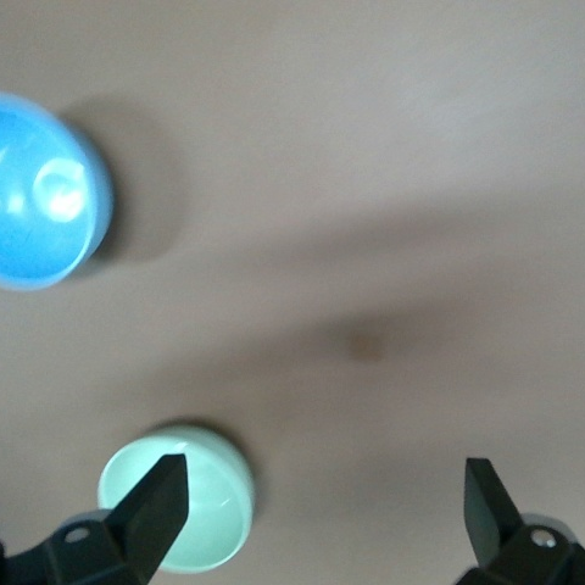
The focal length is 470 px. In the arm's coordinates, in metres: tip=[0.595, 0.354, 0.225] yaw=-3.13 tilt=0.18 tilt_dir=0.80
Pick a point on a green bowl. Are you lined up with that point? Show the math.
Green bowl: pixel (201, 519)
Spot straight below the gripper: (381, 299)
Offset right in the image ≈ -0.160 m
Offset up in the image ≈ -0.200 m
Image right, in the arm's axes = (cos(yaw), sin(yaw)) = (cos(-3.13), sin(-3.13)) = (-1.000, -0.012)
Image up, in the arm's axes = (-sin(yaw), cos(yaw)) = (0.012, -1.000)
Move = offset right × image right + offset up × image up = -0.160 × (-1.000, -0.012) + (-0.200) × (0.012, -1.000) = (0.158, 0.202) m
New position = tip + move = (0.595, 0.354) + (0.158, 0.202) = (0.753, 0.556) m
Distance to move = √(0.158² + 0.202²) = 0.256 m
Lined up (within 0.02 m)? 0.256 ≥ 0.02, so no
